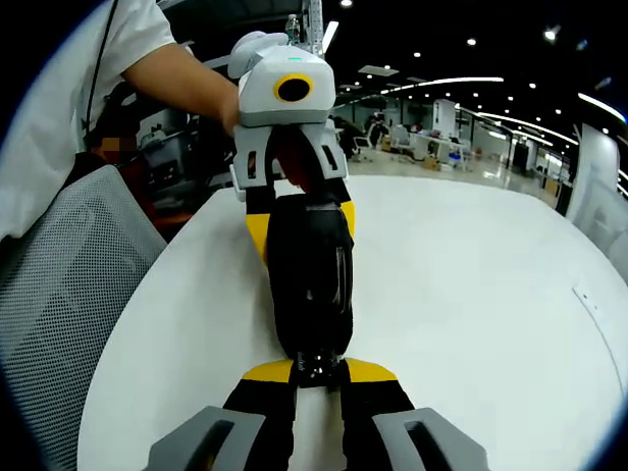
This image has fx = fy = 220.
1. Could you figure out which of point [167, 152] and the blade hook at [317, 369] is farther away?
Point [167, 152].
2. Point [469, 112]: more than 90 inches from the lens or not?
Yes.
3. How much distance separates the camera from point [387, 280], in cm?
20.1 centimeters.
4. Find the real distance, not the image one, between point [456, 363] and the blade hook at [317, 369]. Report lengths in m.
0.104 meters.
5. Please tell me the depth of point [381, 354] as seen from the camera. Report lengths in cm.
13.0 centimeters.
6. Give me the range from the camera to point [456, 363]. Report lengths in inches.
4.4 inches.
